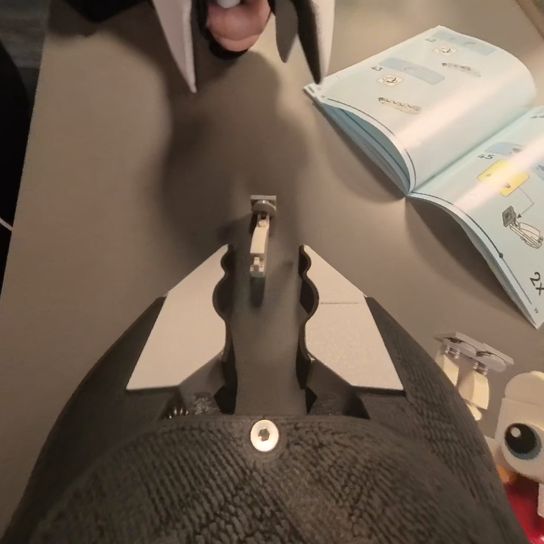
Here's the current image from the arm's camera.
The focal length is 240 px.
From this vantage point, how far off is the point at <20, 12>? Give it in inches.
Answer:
The point at <20, 12> sits about 48.4 in away.
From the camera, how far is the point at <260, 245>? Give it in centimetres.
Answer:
Its depth is about 13.4 cm.
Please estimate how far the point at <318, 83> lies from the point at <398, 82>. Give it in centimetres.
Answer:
My estimate is 13.5 cm.
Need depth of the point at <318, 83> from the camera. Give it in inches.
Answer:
It's 4.4 in away.
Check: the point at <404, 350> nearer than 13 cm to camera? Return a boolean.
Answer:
True
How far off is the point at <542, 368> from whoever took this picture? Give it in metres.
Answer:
0.155 m from the camera.
